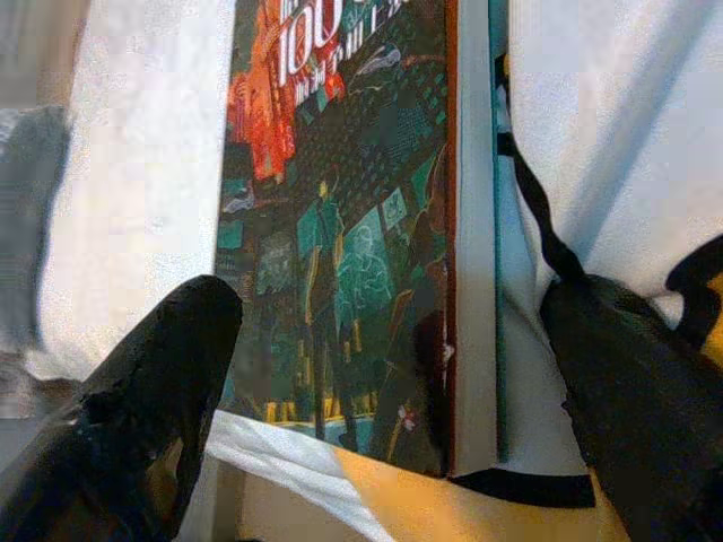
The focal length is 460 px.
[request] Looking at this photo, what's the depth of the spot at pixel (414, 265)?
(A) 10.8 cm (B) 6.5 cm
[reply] (A) 10.8 cm
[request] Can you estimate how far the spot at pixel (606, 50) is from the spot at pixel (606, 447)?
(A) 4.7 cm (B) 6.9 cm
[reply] (B) 6.9 cm
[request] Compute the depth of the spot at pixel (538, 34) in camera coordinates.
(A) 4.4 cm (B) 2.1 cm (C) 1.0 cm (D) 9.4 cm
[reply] (D) 9.4 cm
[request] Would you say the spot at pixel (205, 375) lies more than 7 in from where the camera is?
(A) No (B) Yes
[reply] (A) No
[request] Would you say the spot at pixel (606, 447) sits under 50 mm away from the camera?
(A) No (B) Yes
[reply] (A) No
